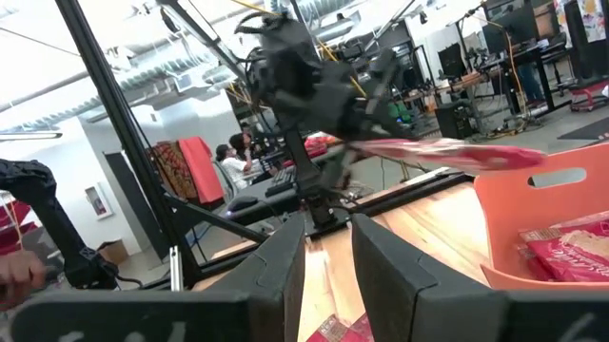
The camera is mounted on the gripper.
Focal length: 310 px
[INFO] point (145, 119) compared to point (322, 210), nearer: point (322, 210)
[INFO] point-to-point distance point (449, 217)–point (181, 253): 60.8 cm
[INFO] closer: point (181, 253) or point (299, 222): point (299, 222)
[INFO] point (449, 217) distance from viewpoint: 59.9 cm
